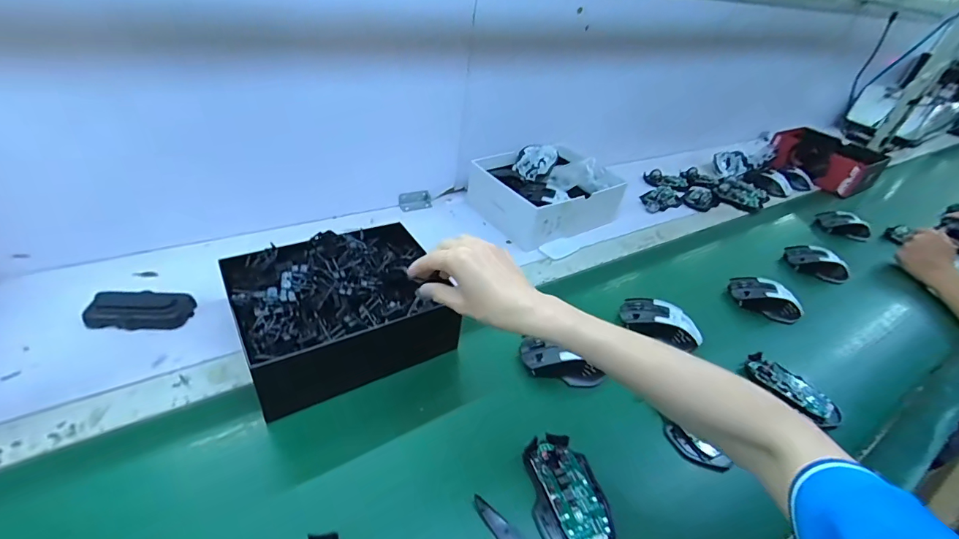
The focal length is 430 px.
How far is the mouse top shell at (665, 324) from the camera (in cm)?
60.8
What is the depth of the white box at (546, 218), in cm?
82.5
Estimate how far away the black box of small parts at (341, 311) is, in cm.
51.7
